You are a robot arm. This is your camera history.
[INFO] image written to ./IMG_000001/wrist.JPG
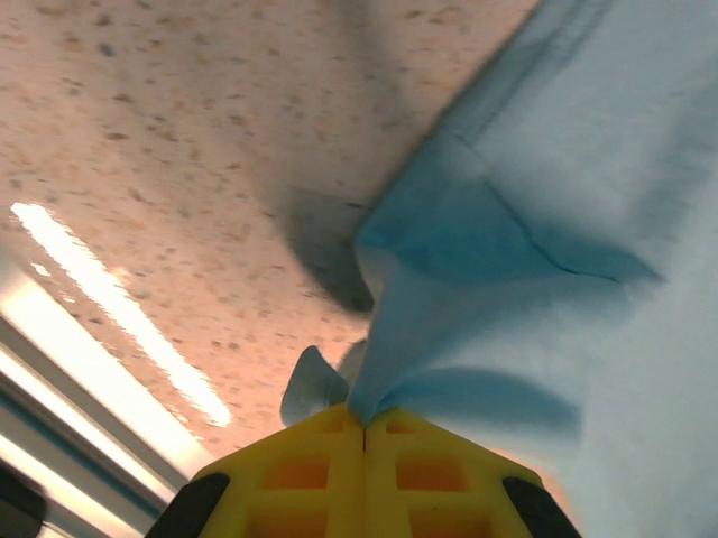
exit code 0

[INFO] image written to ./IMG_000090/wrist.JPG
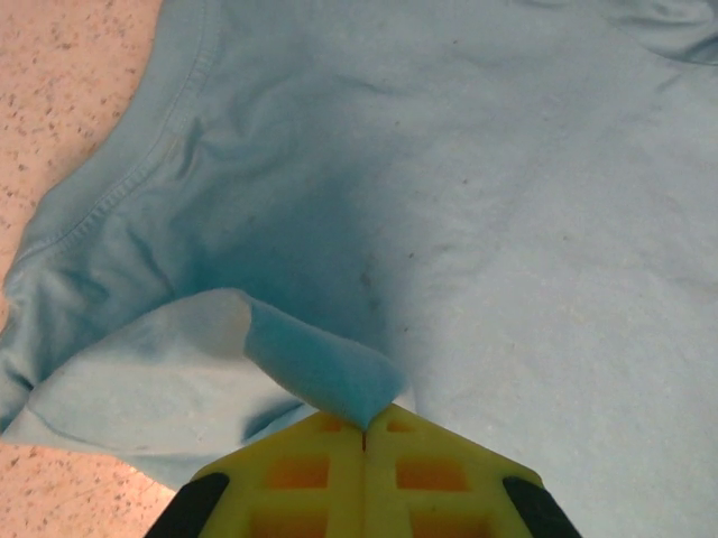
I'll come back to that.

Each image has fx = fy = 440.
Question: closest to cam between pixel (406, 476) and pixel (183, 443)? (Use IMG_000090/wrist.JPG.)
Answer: Pixel (406, 476)

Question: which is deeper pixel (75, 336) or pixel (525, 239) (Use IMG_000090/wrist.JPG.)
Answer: Pixel (525, 239)

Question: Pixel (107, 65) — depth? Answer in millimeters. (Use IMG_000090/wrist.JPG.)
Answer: 209 mm

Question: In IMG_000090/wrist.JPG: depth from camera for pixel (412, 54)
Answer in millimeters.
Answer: 235 mm

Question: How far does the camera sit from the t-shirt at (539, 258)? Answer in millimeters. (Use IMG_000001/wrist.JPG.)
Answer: 203 mm

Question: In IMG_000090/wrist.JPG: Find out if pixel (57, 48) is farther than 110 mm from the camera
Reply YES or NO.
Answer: YES

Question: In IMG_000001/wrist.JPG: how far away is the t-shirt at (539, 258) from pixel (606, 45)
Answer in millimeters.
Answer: 92 mm

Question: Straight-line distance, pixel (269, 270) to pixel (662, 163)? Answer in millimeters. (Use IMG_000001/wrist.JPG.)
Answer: 188 mm

